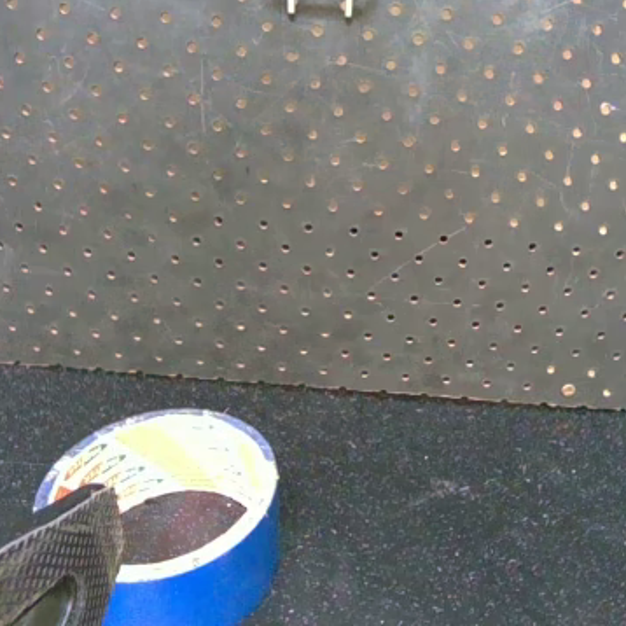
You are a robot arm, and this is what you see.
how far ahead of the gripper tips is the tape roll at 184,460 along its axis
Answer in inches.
5.5 in ahead.
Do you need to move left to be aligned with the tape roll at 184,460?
yep
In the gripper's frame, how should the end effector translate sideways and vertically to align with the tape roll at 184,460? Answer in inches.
Move 3.9 in to the left and 4.8 in down.
